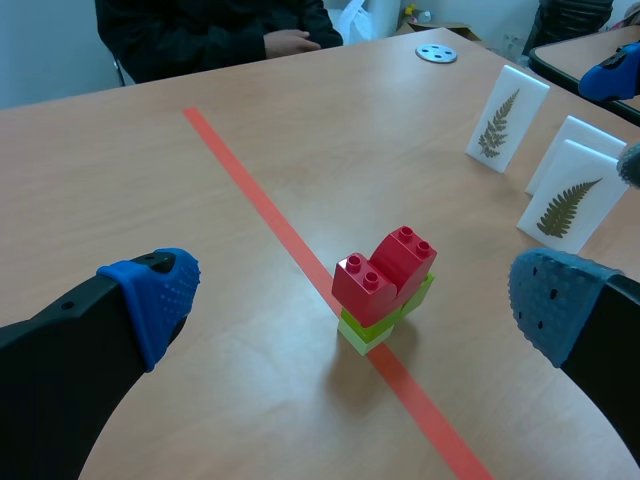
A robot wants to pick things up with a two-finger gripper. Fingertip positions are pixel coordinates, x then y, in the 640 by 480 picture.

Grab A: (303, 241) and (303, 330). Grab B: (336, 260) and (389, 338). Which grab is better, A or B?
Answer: B

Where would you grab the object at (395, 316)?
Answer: [[367, 245], [424, 308]]

